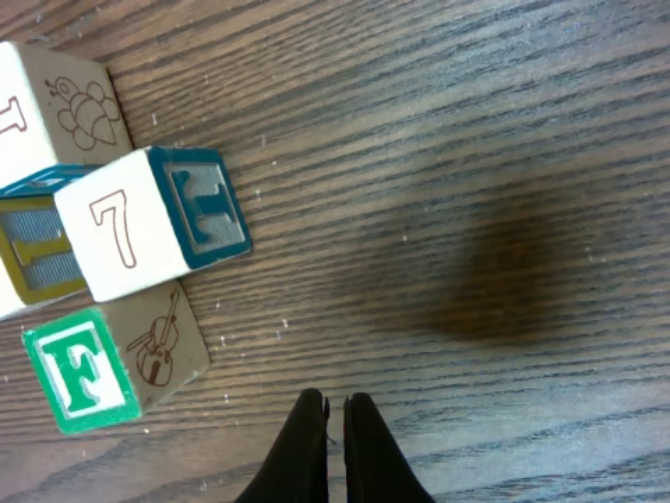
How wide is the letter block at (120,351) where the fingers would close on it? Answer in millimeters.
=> 29mm wide.
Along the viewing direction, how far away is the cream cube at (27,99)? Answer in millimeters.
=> It's about 106mm away.
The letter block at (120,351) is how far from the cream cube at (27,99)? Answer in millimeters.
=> My estimate is 64mm.
